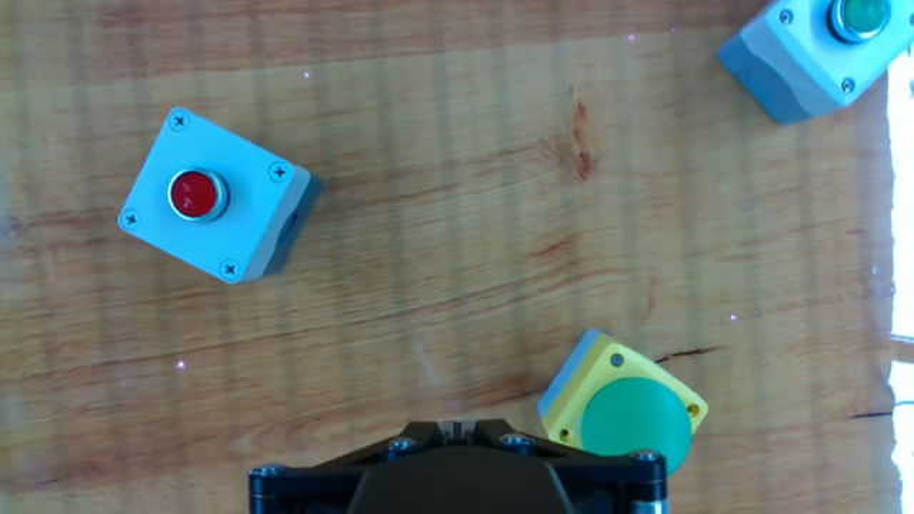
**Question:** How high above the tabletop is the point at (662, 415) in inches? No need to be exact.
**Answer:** Its height is 3 inches.

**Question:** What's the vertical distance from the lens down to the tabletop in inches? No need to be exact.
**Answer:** The camera is at 17 inches.

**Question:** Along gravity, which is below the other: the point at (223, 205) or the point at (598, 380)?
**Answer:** The point at (598, 380) is lower.

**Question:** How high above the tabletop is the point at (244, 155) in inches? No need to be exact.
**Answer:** Its height is 3 inches.

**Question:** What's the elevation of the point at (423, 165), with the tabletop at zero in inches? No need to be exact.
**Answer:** It's 0 inches up.

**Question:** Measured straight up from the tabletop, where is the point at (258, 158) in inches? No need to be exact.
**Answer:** It's 3 inches up.

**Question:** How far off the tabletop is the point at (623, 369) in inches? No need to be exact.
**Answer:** It's 3 inches up.

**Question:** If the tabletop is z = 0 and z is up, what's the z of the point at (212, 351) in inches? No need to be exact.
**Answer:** Its height is 0 inches.

